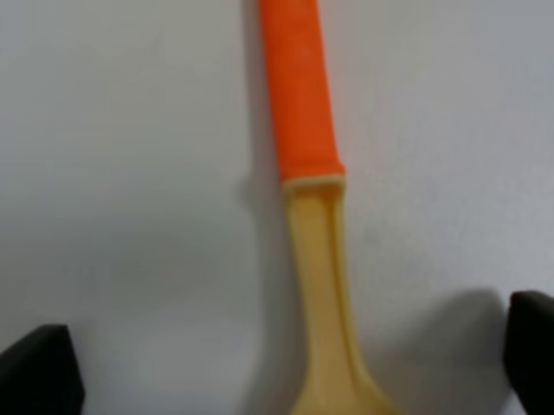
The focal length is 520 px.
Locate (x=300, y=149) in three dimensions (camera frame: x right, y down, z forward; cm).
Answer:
(0.5, -1.5, 12.6)

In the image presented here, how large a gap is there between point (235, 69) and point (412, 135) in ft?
0.160

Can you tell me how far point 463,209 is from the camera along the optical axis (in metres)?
0.130

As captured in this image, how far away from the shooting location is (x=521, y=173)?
0.132m

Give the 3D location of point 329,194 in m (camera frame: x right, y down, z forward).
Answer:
(0.011, -0.004, 0.126)

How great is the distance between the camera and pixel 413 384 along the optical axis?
124 mm

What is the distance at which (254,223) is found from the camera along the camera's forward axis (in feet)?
0.431

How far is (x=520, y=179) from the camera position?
0.432 ft

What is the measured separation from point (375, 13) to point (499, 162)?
0.165 feet

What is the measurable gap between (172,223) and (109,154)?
0.079ft

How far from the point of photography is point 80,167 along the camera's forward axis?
13.3cm

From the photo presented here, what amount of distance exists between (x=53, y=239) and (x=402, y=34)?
103 millimetres

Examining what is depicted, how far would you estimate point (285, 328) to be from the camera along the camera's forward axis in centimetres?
12.8

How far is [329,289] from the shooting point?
0.122 metres

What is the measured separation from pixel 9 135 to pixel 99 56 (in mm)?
30

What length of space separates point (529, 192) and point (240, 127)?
0.074 m

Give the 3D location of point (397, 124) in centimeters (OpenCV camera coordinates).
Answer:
(2.9, -2.2, 13.4)

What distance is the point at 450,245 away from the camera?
0.423ft
